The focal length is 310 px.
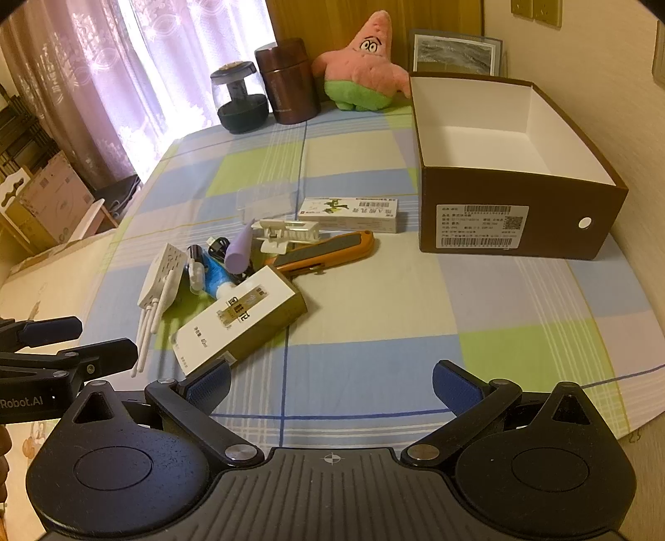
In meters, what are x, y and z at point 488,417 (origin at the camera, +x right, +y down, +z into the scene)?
(0.041, 0.033, 0.068)

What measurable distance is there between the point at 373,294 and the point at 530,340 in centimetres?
17.7

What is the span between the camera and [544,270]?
30.9 cm

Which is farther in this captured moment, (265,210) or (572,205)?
(265,210)

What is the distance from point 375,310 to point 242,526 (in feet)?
0.961

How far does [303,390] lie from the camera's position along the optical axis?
285 mm

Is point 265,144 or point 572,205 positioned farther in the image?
point 265,144

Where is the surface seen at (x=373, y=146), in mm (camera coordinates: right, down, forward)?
(75, -255, 518)

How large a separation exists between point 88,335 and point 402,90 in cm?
74.9

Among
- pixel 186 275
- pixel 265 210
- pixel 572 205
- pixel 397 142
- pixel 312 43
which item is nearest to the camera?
pixel 572 205

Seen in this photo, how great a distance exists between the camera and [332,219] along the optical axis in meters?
0.387

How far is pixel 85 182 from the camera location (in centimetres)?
162.5

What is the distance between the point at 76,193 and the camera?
1.253m

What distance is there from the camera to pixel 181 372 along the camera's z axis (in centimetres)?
31.3

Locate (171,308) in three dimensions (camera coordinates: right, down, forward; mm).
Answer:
(-210, 27, 371)

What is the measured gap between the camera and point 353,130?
568 mm

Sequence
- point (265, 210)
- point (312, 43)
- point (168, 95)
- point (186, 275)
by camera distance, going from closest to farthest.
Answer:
point (186, 275)
point (265, 210)
point (312, 43)
point (168, 95)

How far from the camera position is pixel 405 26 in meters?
0.518

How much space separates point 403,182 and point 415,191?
1.14 inches

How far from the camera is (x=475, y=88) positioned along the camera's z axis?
1.442 ft

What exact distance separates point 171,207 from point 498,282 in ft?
1.798

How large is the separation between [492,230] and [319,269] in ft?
0.660

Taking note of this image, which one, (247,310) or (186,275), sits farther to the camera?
(186,275)
